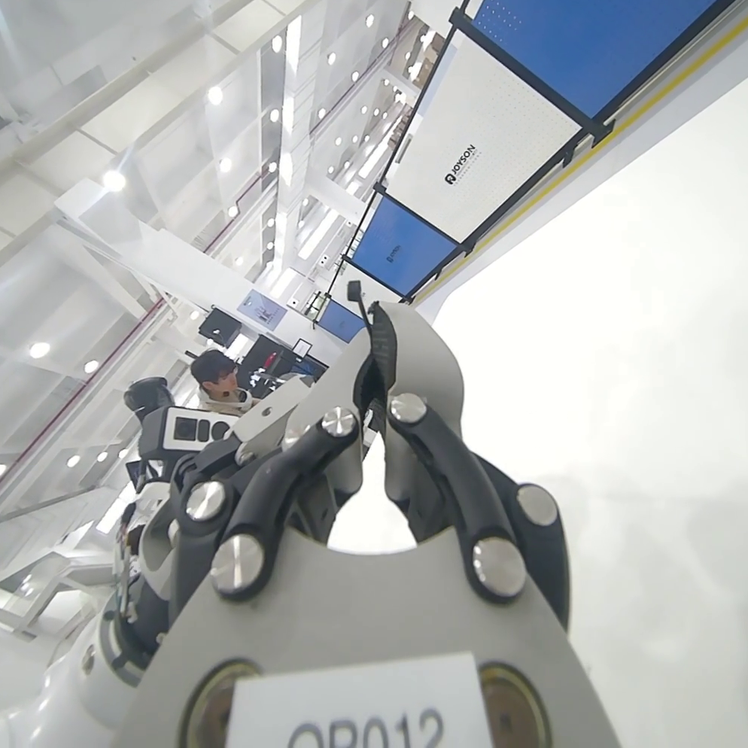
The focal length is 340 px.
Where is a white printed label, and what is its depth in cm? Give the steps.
Location: (426, 702)
Opposite edges: (233, 700), (482, 700)
Apparent size = 482 - 233 = 249 px
Real size: about 3.3 cm
Depth = focal length * real size / apparent size = 340 * 3.3 / 249 = 4.5 cm
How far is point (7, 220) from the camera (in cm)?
249.6
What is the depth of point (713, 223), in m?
0.23
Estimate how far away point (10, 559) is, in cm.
398.8
